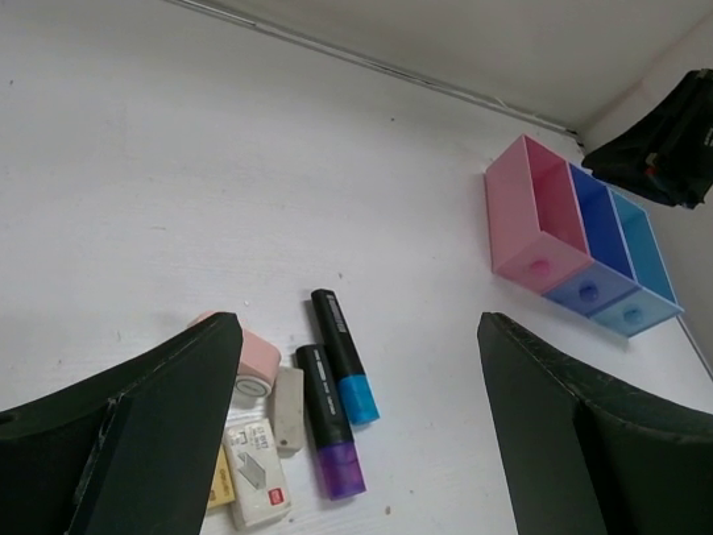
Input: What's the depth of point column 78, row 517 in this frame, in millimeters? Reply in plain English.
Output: From the lens, point column 78, row 517 is about 71 mm away.
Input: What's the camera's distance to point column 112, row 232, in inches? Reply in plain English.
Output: From the lens, point column 112, row 232 is about 13.7 in away.
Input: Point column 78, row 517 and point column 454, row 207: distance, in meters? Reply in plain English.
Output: Point column 78, row 517 and point column 454, row 207 are 0.530 m apart.
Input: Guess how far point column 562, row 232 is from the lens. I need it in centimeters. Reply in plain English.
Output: The estimated depth of point column 562, row 232 from the camera is 56.9 cm.
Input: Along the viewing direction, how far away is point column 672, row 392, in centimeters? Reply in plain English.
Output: The distance from the camera to point column 672, row 392 is 60.5 cm.
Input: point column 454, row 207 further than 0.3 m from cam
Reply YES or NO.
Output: YES
